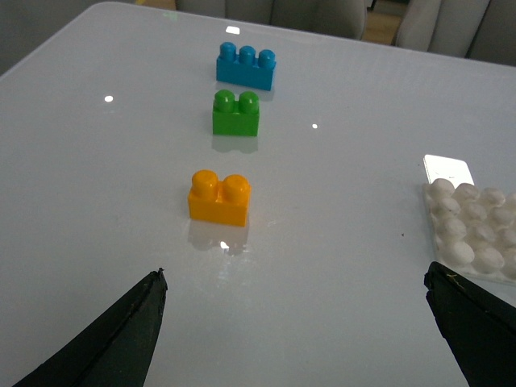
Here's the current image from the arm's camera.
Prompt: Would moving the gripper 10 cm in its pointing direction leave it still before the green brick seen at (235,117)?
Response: Yep

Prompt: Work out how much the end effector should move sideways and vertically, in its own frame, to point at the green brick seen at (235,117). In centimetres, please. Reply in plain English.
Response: Move the gripper 3.8 cm to the left and 5.4 cm down.

